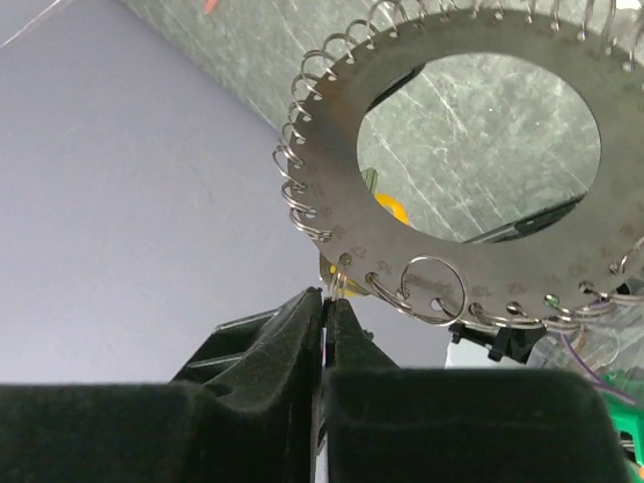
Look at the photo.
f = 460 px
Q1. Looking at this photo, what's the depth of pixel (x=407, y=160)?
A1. 57.2 cm

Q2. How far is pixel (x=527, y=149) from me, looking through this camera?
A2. 42.2 cm

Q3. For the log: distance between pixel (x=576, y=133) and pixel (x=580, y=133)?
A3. 0.4 cm

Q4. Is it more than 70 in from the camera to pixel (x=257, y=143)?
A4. nope

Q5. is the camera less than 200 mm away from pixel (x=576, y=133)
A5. nope

